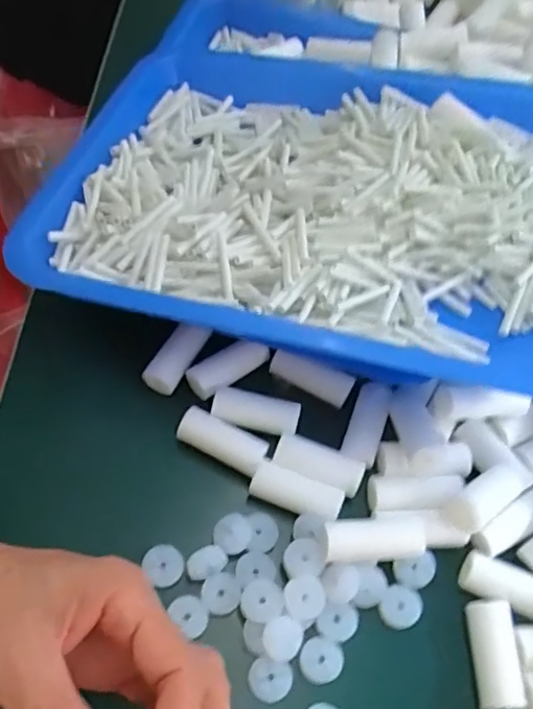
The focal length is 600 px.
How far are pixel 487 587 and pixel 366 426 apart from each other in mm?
108

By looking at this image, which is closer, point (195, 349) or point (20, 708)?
point (20, 708)

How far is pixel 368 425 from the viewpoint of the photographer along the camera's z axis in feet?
1.159

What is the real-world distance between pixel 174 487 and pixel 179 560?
7.2cm

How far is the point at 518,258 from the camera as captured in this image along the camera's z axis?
360 mm

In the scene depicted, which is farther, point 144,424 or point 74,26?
point 74,26

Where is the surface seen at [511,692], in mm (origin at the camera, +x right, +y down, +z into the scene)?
(118, 164, 276)

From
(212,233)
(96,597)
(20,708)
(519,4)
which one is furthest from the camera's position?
(519,4)

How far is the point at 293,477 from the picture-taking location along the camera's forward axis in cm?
32.9

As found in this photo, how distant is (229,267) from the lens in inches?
13.52

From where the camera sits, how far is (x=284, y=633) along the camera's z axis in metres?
0.279

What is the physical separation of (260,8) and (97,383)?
0.361 metres

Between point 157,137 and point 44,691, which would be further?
point 157,137

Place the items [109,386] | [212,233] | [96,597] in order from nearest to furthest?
[96,597], [212,233], [109,386]

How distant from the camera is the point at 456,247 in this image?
364mm

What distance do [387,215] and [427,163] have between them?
2.06 inches

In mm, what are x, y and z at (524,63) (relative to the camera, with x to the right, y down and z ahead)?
(184, -205, 480)

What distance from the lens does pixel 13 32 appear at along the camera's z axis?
92.4 centimetres

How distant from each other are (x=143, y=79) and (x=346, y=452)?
0.310 metres

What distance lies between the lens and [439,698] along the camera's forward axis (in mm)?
286

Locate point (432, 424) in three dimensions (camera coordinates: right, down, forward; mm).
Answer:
(97, 43, 356)

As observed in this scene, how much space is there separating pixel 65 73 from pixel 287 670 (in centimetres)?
102.2

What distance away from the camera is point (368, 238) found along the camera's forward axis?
362mm
